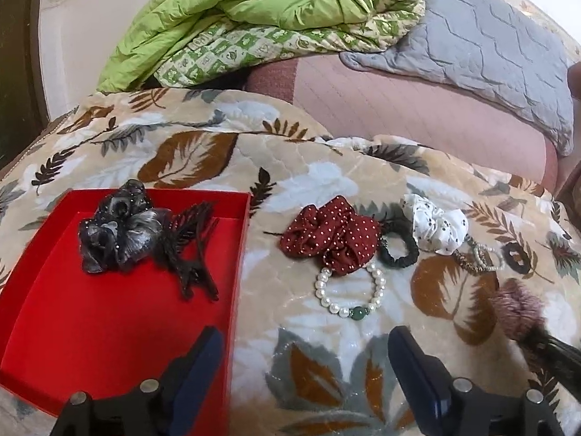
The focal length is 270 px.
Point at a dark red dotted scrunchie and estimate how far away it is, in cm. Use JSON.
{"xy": [344, 238], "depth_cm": 25.0}
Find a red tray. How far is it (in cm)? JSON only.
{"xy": [111, 341], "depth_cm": 16.9}
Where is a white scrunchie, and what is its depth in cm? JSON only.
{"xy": [437, 230], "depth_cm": 27.3}
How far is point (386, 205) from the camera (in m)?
0.335
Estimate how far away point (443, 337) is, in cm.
21.8
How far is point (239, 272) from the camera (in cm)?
21.4
